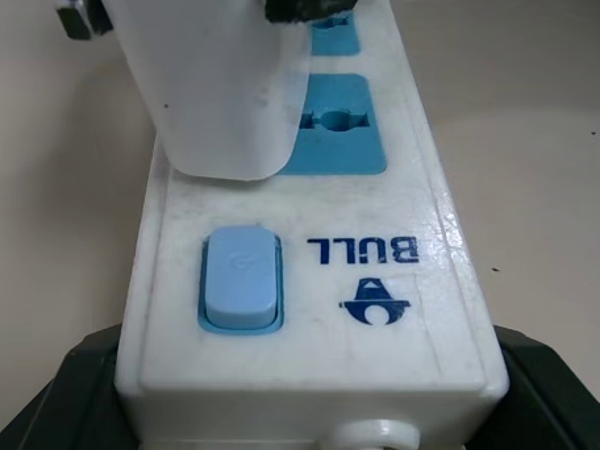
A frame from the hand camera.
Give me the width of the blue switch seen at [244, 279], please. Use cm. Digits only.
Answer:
1.3
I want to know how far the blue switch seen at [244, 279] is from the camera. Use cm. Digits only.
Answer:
8.1
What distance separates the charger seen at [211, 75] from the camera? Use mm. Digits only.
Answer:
72
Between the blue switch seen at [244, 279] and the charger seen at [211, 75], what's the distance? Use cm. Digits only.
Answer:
3.0
